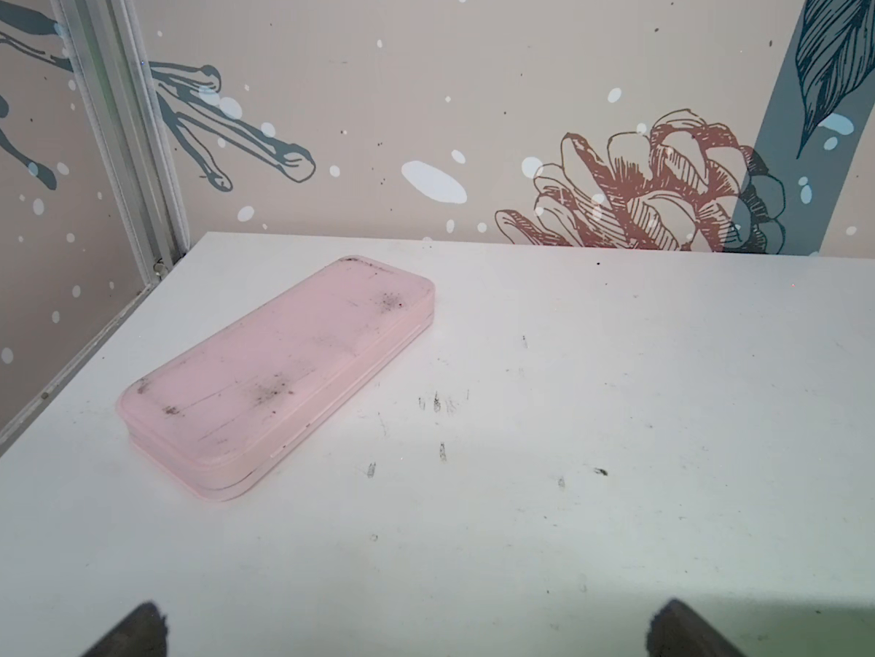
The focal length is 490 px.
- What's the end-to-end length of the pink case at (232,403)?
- 19.7 centimeters.
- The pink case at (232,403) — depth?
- 25.6 centimeters.
